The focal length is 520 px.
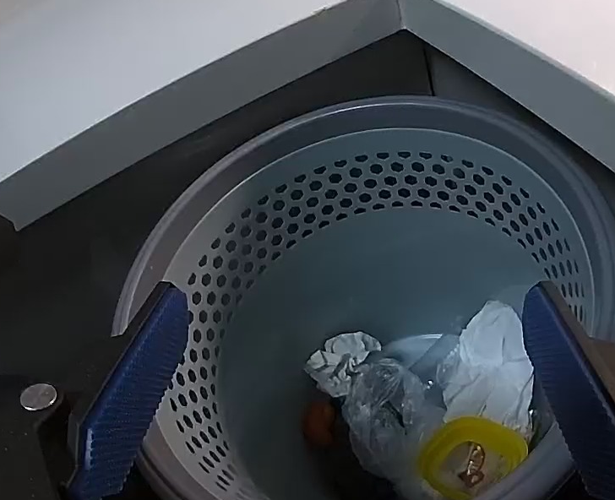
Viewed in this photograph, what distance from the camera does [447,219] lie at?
1.176ft

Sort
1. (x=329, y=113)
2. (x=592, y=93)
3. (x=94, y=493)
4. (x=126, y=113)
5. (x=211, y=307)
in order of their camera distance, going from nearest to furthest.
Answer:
1. (x=94, y=493)
2. (x=592, y=93)
3. (x=126, y=113)
4. (x=329, y=113)
5. (x=211, y=307)

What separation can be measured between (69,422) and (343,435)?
37.4 cm

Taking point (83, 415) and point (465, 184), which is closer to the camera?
point (83, 415)

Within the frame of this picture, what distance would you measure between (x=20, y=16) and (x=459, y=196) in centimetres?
65.0

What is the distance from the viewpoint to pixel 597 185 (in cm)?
22.7

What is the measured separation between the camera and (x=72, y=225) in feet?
1.06

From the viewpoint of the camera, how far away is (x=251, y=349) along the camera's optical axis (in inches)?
15.29

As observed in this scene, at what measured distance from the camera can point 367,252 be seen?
403mm

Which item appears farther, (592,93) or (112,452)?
(592,93)

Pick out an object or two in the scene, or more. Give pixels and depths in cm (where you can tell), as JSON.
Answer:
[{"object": "yellow ring lid", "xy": [470, 452]}, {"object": "orange scrap", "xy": [320, 422], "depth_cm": 43.1}]

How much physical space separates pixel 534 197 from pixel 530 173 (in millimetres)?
16

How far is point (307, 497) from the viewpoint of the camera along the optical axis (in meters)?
0.36

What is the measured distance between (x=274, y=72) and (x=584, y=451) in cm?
27.5

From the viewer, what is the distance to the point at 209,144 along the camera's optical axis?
12.76 inches

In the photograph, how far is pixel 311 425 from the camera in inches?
16.99

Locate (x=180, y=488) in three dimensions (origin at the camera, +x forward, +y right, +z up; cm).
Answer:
(20.8, -5.7, -10.7)

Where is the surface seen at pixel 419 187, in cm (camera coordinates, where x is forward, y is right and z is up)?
(34.9, 7.7, 4.2)
